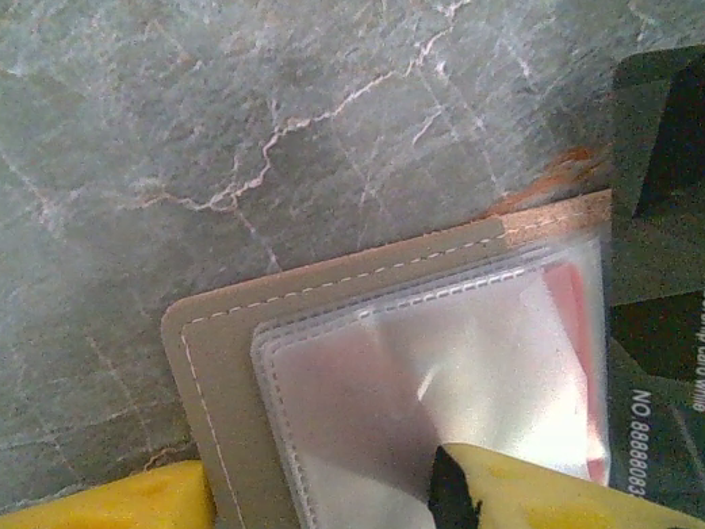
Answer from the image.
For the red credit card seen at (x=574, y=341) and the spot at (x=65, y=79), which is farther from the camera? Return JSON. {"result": "red credit card seen at (x=574, y=341)"}
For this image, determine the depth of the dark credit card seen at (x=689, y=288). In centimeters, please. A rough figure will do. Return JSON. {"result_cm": 8}
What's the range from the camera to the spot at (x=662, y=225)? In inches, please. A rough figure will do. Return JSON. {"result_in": 3}
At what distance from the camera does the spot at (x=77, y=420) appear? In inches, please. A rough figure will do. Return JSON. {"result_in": 3}
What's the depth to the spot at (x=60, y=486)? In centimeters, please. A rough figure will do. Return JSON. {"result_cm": 9}
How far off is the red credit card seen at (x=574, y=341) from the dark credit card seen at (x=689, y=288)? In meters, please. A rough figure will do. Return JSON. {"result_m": 0.02}
